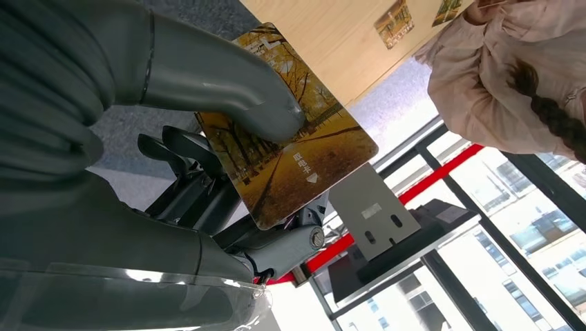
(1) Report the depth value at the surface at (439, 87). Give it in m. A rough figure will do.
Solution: Approximately 0.8m
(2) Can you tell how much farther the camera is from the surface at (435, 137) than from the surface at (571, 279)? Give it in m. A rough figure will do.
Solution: Approximately 0.8m
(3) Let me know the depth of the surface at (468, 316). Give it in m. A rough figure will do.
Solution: Approximately 2.7m
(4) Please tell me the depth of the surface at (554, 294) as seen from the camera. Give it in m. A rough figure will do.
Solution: Approximately 2.5m
